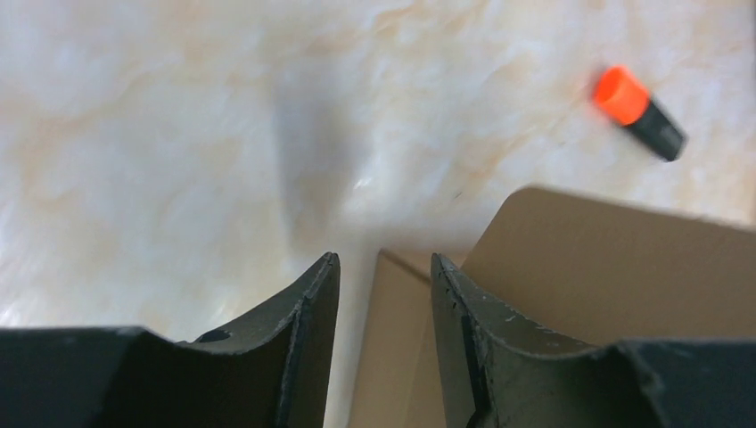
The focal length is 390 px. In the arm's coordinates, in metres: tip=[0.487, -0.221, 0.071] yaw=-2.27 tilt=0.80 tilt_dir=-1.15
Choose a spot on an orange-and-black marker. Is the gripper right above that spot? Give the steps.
Orange-and-black marker: pixel (623, 98)
Where the gripper would land: (343, 237)
Offset right in the image ≈ 0.183 m
Offset up in the image ≈ 0.076 m
Image right, in the arm's axes = (cos(yaw), sin(yaw)) = (cos(-2.27), sin(-2.27)) = (-0.644, -0.765)
Image up, in the arm's axes = (-sin(yaw), cos(yaw)) = (0.765, -0.644)
Move = offset right * image right + offset up * image up = 0.183 * (-0.644, -0.765) + 0.076 * (0.765, -0.644) = (-0.060, -0.189) m
New position = tip + move = (0.487, -0.221) + (-0.060, -0.189) = (0.427, -0.410) m
Distance to move = sqrt((-0.060)^2 + (-0.189)^2) = 0.198 m
Lined up (within 0.02 m)? 0.198 >= 0.02, so no
